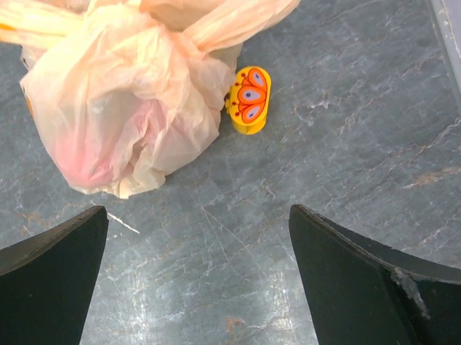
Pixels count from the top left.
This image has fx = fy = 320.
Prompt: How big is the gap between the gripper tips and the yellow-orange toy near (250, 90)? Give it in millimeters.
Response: 203 millimeters away.

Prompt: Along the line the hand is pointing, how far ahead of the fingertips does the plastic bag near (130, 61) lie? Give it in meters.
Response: Something like 0.117 meters.

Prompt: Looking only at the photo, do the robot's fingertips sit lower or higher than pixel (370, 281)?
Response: In the photo, the robot's fingertips appear higher than pixel (370, 281).

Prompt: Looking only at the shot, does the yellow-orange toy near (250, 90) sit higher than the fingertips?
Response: Yes.

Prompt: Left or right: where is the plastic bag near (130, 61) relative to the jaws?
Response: left

